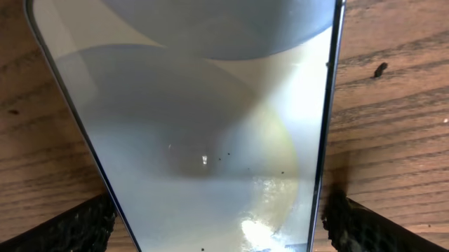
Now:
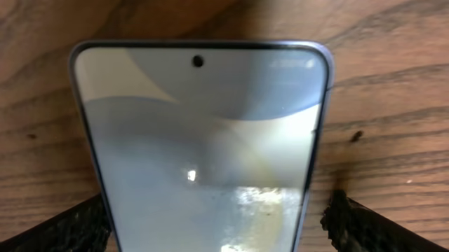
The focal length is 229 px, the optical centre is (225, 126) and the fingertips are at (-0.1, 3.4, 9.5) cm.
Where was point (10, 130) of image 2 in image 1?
out of view
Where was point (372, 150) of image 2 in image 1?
[401, 85]
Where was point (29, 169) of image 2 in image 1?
[21, 149]
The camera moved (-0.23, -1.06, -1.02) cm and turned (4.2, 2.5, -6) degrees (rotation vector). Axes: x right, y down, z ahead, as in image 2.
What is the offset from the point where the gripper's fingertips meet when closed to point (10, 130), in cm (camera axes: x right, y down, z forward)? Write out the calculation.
Same point in image 1: out of view, so can't triangulate
Depth by eye ≈ 8.2 cm
Right of the camera = (x − centre x) × depth / focal length = (10 − 225) × 8.2 / 229 = -7.7 cm
Down from the camera = (y − centre y) × depth / focal length = (130 − 126) × 8.2 / 229 = 0.1 cm
From the fingertips = (right, down, depth) − fingertips = (-7.7, 0.1, 8.2) − (-0.1, 3.4, 9.5) = (-7.6, -3.3, -1.3) cm
Between the fingers? no
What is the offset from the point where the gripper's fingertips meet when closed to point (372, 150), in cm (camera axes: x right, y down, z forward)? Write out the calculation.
Same point in image 1: (401, 85)
Lens distortion: small
Corrected for the turn = (401, 85) rotated by (-4.2, -2.5, 6) degrees = (387, 120)
Parallax in y = 120 − 150 = -30 px
Pixels from centre = 120 − 126 = -6 px
Depth = (focal length × move down − pixels from centre × move ahead) / parallax = (229 × (-1.06) − (-6) × (-1.02)) / (-30) = (-242.74 − 6.12) / (-30) = -248.86 / (-30) = 8.3 cm
Right of the camera = (x − centre x) × depth / focal length = (372 − 225) × 8.3 / 229 = 5.3 cm
Down from the camera = (y − centre y) × depth / focal length = (150 − 126) × 8.3 / 229 = 0.9 cm
From the fingertips = (right, down, depth) − fingertips = (5.3, 0.9, 8.3) − (-0.1, 3.4, 9.5) = (5.4, -2.5, -1.2) cm
Between the fingers? no
